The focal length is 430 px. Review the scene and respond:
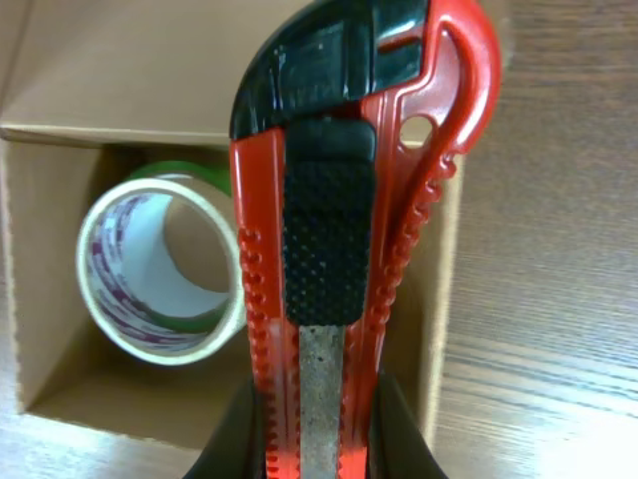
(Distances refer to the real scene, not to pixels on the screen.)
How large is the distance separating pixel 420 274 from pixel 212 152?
0.143 m

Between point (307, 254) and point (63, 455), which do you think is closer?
point (307, 254)

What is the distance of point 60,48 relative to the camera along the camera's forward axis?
18.9 centimetres

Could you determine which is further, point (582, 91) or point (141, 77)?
point (582, 91)

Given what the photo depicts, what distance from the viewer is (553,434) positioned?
24.7 centimetres

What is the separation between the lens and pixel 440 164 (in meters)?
0.069

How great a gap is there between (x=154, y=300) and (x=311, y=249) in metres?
0.204

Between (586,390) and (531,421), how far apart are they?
1.39 inches

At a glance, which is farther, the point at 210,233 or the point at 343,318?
the point at 210,233

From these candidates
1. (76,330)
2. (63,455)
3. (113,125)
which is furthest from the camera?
(63,455)

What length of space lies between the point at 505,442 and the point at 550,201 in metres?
0.143

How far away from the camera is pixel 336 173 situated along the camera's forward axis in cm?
6.7

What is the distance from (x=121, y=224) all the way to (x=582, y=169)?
248mm

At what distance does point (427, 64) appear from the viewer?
6.4cm

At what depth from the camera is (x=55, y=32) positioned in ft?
0.622

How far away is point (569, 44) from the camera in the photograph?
21.6 cm

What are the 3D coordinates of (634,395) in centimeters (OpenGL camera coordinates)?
(17.3, -8.6, -23.4)

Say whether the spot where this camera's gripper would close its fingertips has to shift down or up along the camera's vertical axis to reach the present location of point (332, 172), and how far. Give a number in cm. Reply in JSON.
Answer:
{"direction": "up", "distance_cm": 4.5}

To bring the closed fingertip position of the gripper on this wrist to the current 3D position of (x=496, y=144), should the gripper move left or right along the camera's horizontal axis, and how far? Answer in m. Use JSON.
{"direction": "right", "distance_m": 0.096}

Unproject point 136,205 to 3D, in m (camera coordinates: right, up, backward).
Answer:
(-0.100, 0.019, -0.236)

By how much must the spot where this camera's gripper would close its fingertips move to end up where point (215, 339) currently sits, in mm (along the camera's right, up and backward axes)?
(-48, -12, -106)

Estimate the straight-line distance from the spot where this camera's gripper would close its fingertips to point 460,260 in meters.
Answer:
0.171

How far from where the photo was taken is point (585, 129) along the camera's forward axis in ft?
0.724

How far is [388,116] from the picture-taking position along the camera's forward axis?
0.066 metres

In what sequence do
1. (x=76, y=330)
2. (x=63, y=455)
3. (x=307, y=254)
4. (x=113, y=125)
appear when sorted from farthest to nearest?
(x=63, y=455) > (x=76, y=330) > (x=113, y=125) > (x=307, y=254)

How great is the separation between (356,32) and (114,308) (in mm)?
213

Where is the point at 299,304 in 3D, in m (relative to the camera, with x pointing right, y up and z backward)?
(-0.003, -0.011, -0.075)
